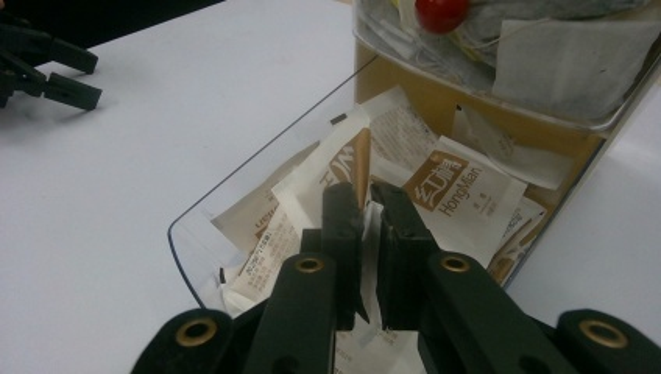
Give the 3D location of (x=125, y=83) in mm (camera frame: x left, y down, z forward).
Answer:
(212, -107, 349)

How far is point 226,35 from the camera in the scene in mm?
421

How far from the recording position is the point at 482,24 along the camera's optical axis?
0.113 m

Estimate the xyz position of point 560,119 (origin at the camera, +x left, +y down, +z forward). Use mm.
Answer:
(-79, -23, 115)

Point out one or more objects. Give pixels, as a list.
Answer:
- white-and-brown sachet (335, 167)
- pulled-out clear drawer (226, 204)
- red knob (441, 14)

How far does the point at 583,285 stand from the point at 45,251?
31.7 centimetres

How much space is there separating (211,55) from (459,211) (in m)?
0.345

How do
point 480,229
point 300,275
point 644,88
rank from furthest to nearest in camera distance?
point 480,229, point 644,88, point 300,275

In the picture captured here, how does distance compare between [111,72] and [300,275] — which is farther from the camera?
[111,72]

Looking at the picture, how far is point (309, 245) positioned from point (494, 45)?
9.2cm

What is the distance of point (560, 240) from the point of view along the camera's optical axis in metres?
0.204

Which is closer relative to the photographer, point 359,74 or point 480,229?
point 480,229

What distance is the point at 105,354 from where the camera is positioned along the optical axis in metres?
0.167

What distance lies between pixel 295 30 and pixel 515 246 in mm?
381

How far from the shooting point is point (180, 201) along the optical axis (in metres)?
0.236

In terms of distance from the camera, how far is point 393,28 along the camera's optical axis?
0.143m

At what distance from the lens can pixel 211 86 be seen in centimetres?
33.8

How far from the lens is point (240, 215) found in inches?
6.45
